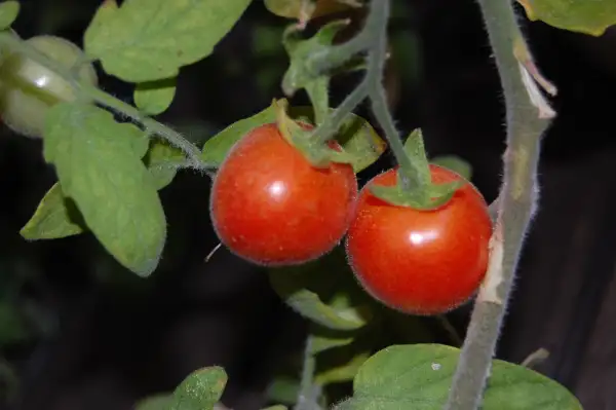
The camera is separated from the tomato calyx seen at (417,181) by 26 cm.
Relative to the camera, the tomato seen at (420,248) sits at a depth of 26 cm.
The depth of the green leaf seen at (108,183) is 26 cm.
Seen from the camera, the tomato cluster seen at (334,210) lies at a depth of 26 cm.
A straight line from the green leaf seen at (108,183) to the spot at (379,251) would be 5 cm long.
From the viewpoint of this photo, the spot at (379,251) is 26 cm away.
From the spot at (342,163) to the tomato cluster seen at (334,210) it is 1 cm.
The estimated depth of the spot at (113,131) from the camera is 27 cm.
